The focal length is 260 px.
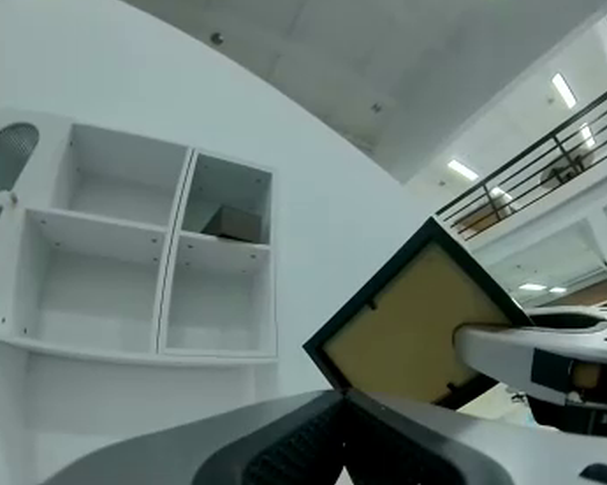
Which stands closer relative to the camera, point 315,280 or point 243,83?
point 315,280

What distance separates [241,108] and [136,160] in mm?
920

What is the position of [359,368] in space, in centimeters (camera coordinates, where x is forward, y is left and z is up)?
(20.3, -4.5, -10.5)

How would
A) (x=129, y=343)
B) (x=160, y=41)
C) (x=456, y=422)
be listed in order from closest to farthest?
1. (x=456, y=422)
2. (x=129, y=343)
3. (x=160, y=41)

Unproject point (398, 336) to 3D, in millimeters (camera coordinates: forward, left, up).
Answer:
(180, -69, -70)

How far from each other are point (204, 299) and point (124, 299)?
0.30 meters

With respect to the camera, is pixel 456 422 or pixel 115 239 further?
pixel 115 239

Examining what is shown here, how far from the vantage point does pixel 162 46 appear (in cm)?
168.5

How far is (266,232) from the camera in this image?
949mm

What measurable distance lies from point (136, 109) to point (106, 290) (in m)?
1.02

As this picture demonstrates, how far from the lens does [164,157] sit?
99.6 cm

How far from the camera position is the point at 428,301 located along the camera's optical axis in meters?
0.17

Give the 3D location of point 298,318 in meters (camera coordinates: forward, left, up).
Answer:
(1.155, 0.028, -0.340)

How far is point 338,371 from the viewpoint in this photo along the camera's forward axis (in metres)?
0.22

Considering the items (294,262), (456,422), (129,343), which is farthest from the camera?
(294,262)

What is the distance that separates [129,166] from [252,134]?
79.0cm

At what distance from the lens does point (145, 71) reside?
1485mm

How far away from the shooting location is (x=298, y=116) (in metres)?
1.93

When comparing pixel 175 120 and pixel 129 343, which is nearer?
pixel 129 343

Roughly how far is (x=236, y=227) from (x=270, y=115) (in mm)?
1228

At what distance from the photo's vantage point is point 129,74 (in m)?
1.41

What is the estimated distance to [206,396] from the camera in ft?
2.85

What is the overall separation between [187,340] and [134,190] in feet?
2.26
